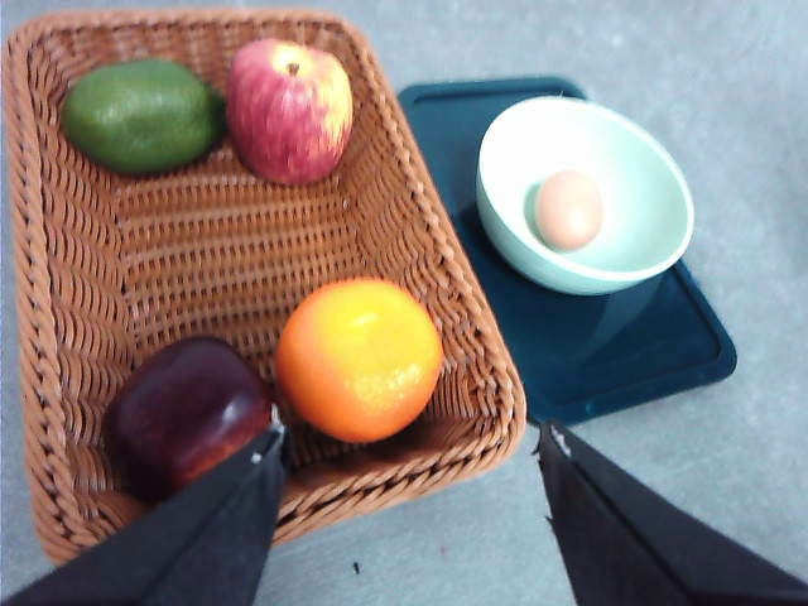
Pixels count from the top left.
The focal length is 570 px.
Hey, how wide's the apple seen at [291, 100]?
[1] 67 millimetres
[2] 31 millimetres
[1] 67 millimetres
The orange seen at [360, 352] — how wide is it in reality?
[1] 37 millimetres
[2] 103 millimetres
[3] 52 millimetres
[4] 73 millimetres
[4] 73 millimetres
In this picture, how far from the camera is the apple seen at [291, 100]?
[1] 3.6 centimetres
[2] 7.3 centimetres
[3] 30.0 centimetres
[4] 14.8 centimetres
[3] 30.0 centimetres
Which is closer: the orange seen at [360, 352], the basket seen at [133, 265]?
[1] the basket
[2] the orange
[2] the orange
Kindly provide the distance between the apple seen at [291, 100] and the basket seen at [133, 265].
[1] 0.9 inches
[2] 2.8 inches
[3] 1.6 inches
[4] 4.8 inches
[4] 4.8 inches
